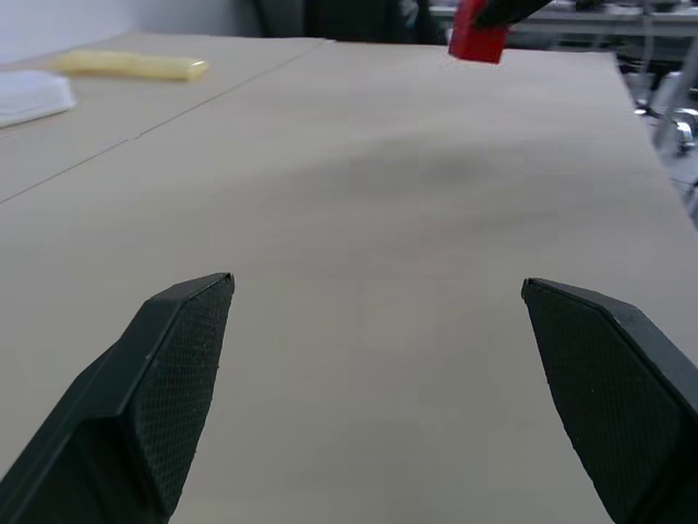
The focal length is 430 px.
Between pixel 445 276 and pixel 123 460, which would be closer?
pixel 123 460

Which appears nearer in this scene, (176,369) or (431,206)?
(176,369)

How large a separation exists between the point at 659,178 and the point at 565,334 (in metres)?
0.26

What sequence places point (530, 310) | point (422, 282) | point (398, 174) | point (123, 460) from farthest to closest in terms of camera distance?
point (398, 174) > point (422, 282) > point (530, 310) > point (123, 460)

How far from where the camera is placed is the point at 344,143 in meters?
0.34

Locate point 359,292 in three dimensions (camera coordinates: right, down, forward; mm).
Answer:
(5, 12, 189)

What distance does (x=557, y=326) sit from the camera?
86 millimetres

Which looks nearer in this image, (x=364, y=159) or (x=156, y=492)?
(x=156, y=492)

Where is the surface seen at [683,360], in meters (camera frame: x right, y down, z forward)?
(0.050, 0.015, 0.064)

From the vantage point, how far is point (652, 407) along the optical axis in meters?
0.06

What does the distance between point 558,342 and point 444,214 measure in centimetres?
16.4

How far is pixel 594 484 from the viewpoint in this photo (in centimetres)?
7.1

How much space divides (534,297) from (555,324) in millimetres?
11

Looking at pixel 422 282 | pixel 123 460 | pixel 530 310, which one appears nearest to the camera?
pixel 123 460

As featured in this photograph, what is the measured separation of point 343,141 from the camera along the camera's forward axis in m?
0.34

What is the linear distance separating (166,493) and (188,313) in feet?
0.09

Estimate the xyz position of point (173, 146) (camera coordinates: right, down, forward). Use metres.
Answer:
(-0.140, -0.094, 0.342)

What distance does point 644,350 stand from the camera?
2.55 inches

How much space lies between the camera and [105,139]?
0.36 metres

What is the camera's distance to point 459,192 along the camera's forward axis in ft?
0.87

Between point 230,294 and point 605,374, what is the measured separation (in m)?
0.08

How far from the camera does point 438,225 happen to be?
0.23 m

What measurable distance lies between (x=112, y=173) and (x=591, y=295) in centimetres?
31.7
